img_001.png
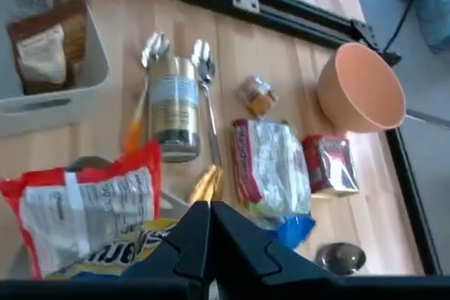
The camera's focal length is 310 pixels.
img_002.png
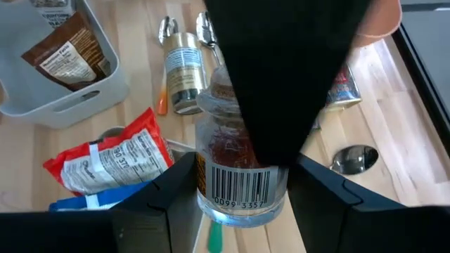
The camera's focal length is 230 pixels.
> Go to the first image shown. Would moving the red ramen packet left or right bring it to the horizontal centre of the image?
Right
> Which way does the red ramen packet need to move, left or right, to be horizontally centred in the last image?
Right
